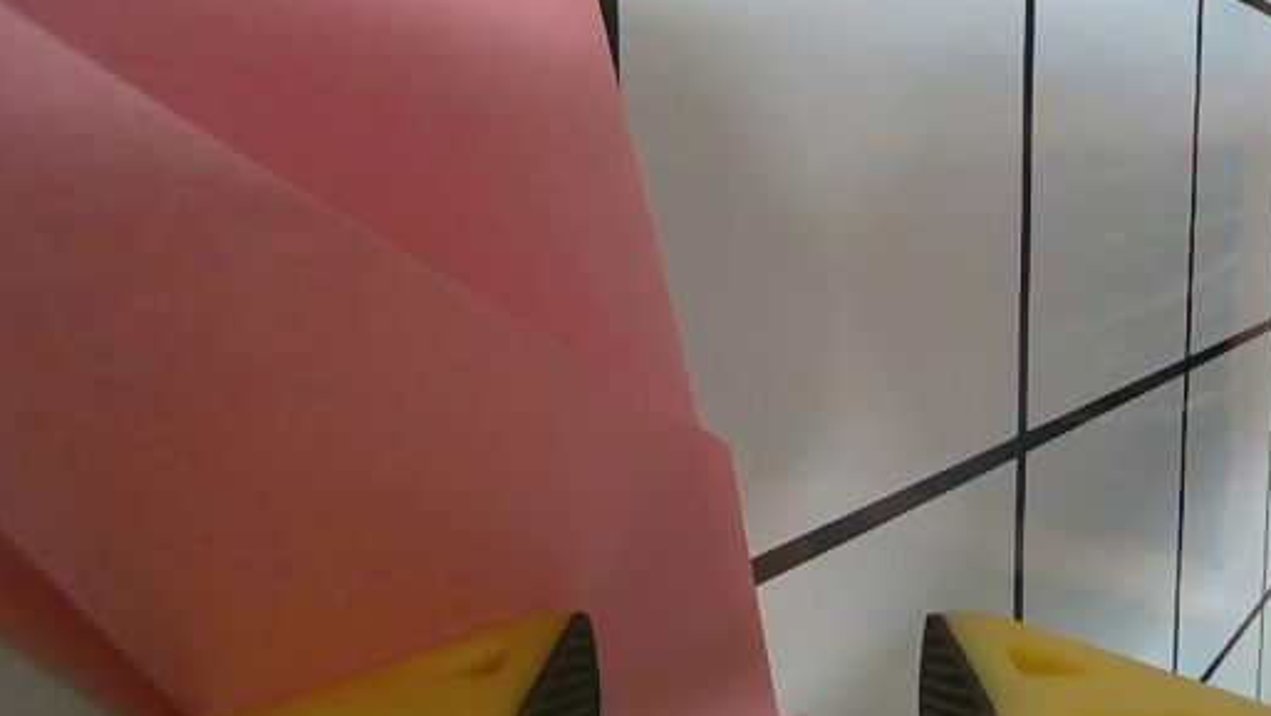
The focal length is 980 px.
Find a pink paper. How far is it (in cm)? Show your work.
Position in the image: (293, 464)
Edge pixels: (214, 713), (470, 292)
Size in pixels = sqrt((470 - 214)^2 + (713 - 292)^2) = 493 px
Actual size ≈ 3.7 cm
Distance = focal length * actual size / size in pixels = 980 * 3.7 / 493 = 7.4 cm
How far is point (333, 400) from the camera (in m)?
0.08
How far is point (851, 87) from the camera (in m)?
0.13
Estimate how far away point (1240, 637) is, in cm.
32.3
